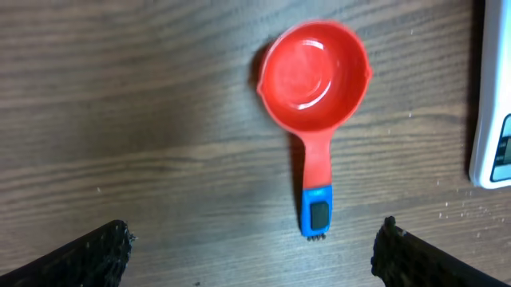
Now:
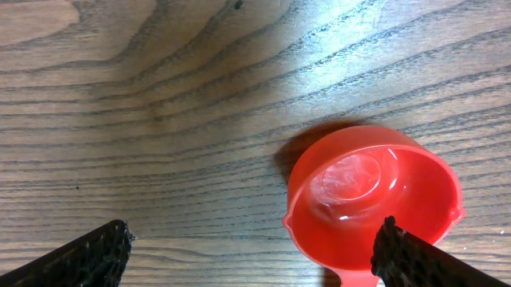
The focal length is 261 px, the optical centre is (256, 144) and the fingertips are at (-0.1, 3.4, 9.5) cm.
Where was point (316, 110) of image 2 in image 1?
[272, 28]
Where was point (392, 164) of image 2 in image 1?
[327, 60]
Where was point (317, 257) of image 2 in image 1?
[285, 122]
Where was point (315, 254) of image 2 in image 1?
[284, 122]
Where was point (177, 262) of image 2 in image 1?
[174, 171]
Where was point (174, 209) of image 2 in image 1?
[171, 119]
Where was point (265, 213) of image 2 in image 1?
[244, 115]
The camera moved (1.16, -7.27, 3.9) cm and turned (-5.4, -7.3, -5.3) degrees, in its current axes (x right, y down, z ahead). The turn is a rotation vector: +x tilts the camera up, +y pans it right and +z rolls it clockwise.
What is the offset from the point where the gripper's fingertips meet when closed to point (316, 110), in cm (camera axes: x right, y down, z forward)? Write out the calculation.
In image 1: (272, 28)
Lens distortion: small
With the camera's turn undone = (272, 28) rotated by (5.4, 7.3, 5.3) degrees = (320, -2)
Shift in y = -2 − 110 = -112 px
Pixels from centre = -2 − 144 = -146 px
Depth = (focal length × move down − pixels from centre × move ahead) / shift = (261 × (-7.27) − (-146) × 3.9) / (-112) = (-1897.47 − (-569.4)) / (-112) = -1328.07 / (-112) = 11.9 cm
Right of the camera = (x − centre x) × depth / focal length = (316 − 256) × 11.9 / 261 = 2.7 cm
Down from the camera = (y − centre y) × depth / focal length = (110 − 144) × 11.9 / 261 = -1.6 cm
Offset = (right, down, depth) − fingertips = (2.7, -1.6, 11.9) − (-0.1, 3.4, 9.5) = (2.8, -5.0, 2.4) cm
Between the fingers? no
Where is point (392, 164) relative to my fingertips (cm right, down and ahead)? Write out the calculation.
In image 1: (327, 60)
Lens distortion: small
With the camera's turn undone = (327, 60) rotated by (5.4, 7.3, 5.3) degrees = (377, 36)
Shift in y = 36 − 164 = -128 px
Pixels from centre = 36 − 144 = -108 px
Depth = (focal length × move down − pixels from centre × move ahead) / shift = (261 × (-7.27) − (-108) × 3.9) / (-128) = (-1897.47 − (-421.2)) / (-128) = -1476.27 / (-128) = 11.5 cm
Right of the camera = (x − centre x) × depth / focal length = (392 − 256) × 11.5 / 261 = 6.0 cm
Down from the camera = (y − centre y) × depth / focal length = (164 − 144) × 11.5 / 261 = 0.9 cm
Offset = (right, down, depth) − fingertips = (6.0, 0.9, 11.5) − (-0.1, 3.4, 9.5) = (6.1, -2.5, 2.0) cm
Between the fingers? no
